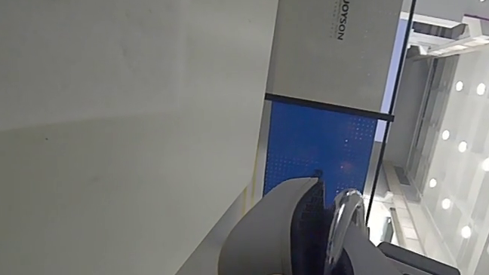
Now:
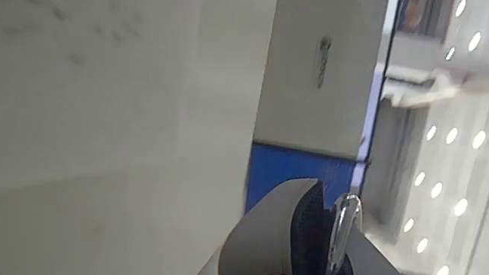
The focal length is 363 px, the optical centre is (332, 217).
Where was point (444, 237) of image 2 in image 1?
[469, 195]
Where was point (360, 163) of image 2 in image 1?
[383, 118]
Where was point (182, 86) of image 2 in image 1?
[179, 28]
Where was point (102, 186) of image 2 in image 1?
[95, 136]
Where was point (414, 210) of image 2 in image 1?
[439, 167]
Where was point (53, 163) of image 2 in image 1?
[34, 109]
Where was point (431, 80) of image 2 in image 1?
[461, 26]
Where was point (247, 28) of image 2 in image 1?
out of view
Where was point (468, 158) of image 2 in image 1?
out of view
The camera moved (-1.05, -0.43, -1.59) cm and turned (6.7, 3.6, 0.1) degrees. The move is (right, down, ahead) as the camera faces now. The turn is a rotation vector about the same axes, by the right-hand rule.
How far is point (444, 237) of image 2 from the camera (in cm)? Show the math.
Same point in image 1: (469, 195)
Lens distortion: small
Without the rotation = (469, 195) rotated by (-6.7, -3.6, -0.1) degrees = (443, 237)
Shift in x = 443 − 444 = -1 px, too small to triangulate
Estimated depth ≈ 748.2 cm
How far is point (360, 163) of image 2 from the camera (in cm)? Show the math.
Same point in image 1: (383, 118)
Lens distortion: small
Without the rotation = (383, 118) rotated by (-6.7, -3.6, -0.1) degrees = (359, 163)
Shift in x = 359 − 360 = -1 px, too small to triangulate
Estimated depth ≈ 296.1 cm
